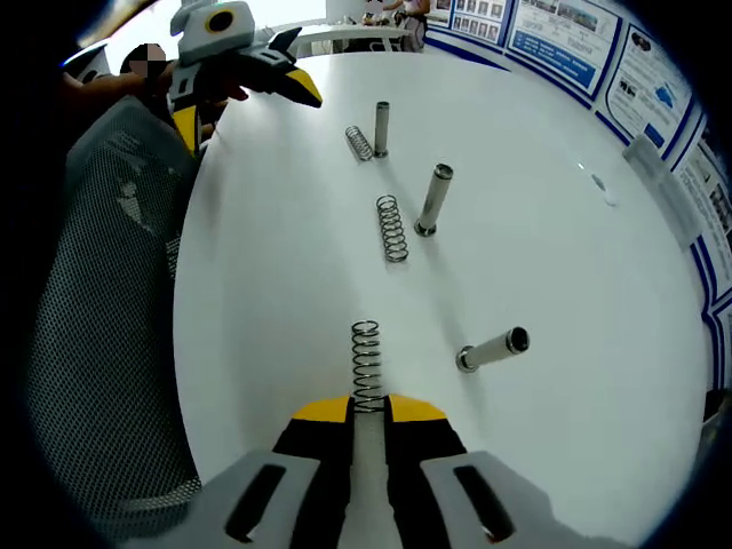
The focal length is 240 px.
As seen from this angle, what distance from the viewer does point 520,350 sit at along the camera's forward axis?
0.083 meters

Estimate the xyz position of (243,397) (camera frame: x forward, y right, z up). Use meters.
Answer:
(0.122, -0.078, -0.071)

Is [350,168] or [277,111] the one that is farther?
[277,111]

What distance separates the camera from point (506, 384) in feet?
0.421

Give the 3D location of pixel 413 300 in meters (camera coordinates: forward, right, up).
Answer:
(0.152, 0.027, -0.012)

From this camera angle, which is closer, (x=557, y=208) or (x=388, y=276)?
(x=388, y=276)

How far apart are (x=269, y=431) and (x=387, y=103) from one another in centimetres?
25.7

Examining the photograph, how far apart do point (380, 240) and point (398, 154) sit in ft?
0.361

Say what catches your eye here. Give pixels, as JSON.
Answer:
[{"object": "grey mesh chair", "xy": [116, 287]}]

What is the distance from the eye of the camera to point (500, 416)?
0.119 metres

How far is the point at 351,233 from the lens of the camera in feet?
0.567

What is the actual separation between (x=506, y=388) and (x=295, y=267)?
0.536 ft

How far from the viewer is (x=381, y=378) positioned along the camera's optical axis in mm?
131

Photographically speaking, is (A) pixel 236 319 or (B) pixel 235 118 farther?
(B) pixel 235 118

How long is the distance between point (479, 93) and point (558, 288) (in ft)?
1.434

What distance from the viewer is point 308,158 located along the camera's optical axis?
0.700 ft

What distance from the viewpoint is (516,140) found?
25.9 centimetres

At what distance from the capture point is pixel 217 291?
0.495 feet
